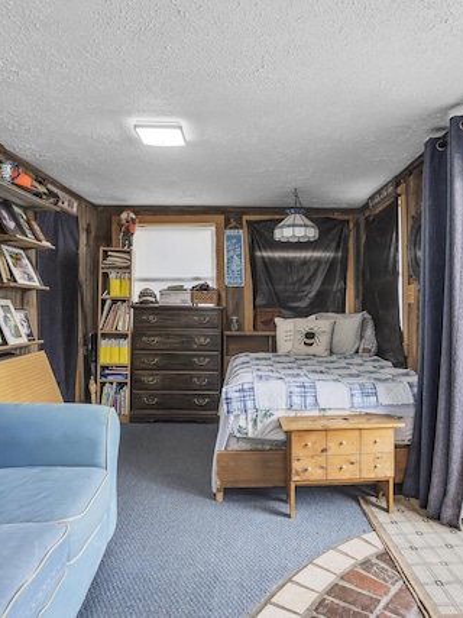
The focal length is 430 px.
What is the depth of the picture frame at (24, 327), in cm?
299.2
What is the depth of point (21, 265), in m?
2.948
